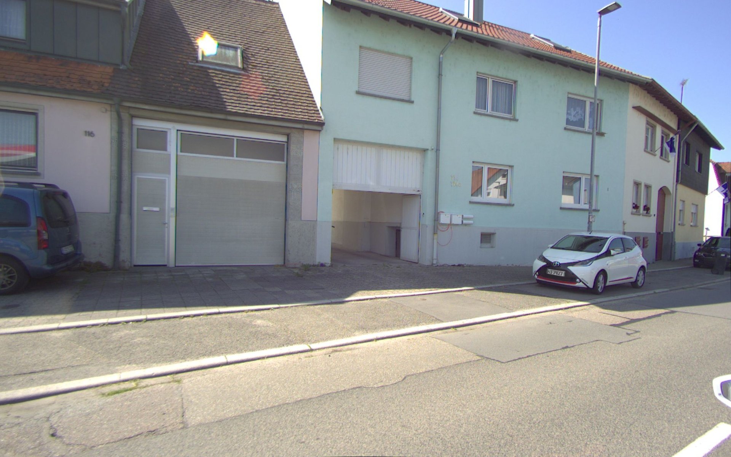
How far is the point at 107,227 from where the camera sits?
8.73 meters

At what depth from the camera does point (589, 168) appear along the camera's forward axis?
12474 millimetres

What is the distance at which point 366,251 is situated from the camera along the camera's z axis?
14.1m

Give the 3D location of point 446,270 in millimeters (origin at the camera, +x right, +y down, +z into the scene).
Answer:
(2235, 1074, 10752)

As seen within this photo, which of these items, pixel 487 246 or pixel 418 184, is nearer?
pixel 418 184

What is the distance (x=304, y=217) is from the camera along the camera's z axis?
1049 centimetres

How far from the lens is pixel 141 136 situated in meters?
9.23

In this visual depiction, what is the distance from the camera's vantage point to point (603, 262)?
939 cm

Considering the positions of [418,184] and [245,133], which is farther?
[418,184]

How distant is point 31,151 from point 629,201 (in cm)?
2117

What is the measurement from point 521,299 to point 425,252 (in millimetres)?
4411

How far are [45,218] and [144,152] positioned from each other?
9.76 ft

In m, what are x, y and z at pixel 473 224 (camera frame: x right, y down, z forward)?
(3.55, -0.22, 12.68)

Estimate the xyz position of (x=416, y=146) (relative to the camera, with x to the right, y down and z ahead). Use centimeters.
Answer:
(155, -263, 1208)

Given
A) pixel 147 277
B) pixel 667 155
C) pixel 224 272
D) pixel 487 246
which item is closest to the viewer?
pixel 147 277

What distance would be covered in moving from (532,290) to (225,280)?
22.5 feet

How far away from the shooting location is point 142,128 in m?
9.25

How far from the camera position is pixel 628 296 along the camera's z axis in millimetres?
8862

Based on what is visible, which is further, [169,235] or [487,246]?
[487,246]

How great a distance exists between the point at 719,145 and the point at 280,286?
32.7 meters

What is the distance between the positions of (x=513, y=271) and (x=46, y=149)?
1219cm

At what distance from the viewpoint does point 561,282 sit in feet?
30.7

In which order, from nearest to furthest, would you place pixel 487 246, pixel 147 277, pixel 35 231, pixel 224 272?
pixel 35 231 < pixel 147 277 < pixel 224 272 < pixel 487 246
